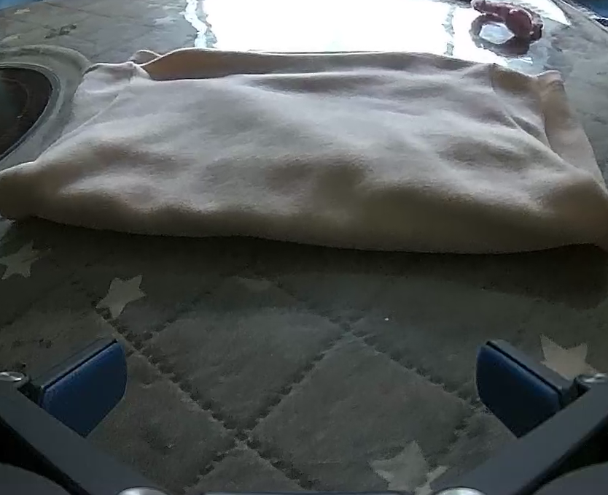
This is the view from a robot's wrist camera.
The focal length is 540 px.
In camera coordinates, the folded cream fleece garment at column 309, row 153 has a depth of 22.8 centimeters.
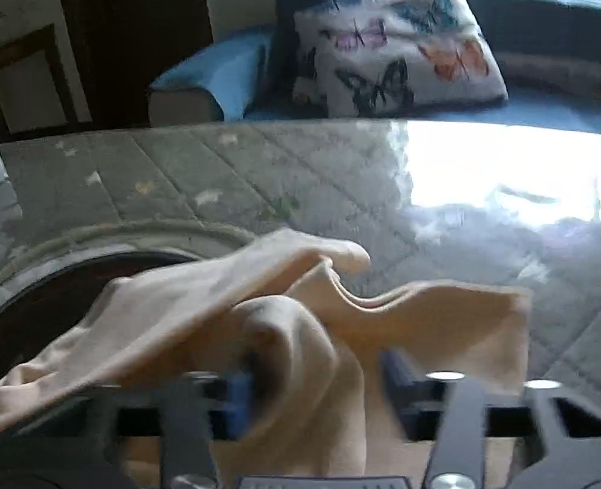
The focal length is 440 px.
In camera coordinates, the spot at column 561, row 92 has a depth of 135.5 centimeters.
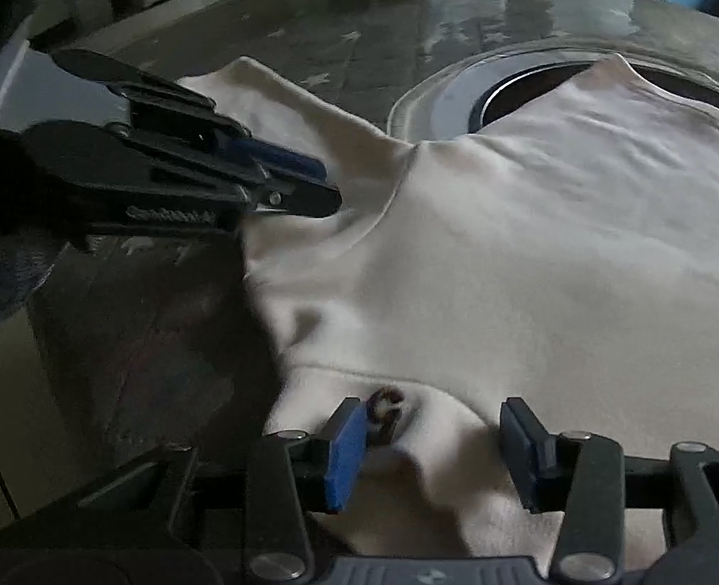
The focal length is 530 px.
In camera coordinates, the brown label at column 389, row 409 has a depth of 14.9 centimeters.
